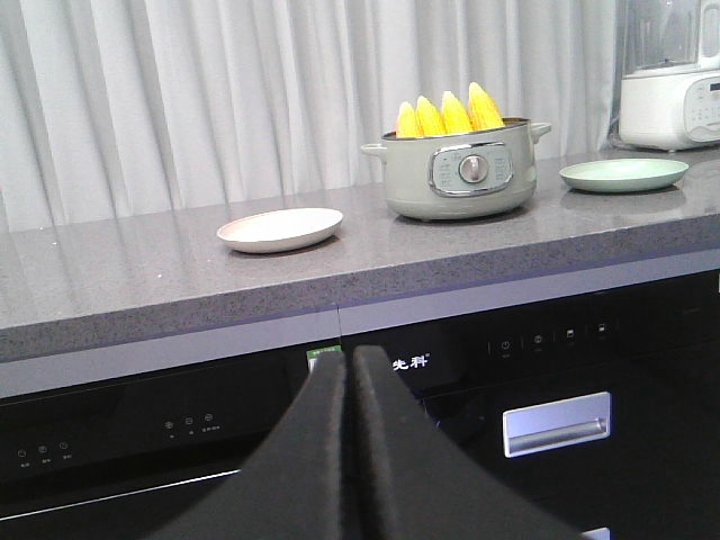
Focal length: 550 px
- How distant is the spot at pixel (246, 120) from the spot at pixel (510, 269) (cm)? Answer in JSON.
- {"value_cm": 74.1}
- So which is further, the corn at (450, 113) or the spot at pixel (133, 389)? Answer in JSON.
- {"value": "corn at (450, 113)"}
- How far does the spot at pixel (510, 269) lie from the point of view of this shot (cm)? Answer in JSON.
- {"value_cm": 72.1}
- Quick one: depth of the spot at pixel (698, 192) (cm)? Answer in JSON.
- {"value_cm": 86.5}
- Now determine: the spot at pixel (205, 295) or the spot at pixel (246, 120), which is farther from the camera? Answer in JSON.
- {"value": "spot at pixel (246, 120)"}
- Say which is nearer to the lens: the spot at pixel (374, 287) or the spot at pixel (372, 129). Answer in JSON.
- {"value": "spot at pixel (374, 287)"}
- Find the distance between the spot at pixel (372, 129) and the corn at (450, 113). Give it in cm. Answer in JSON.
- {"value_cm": 34.7}
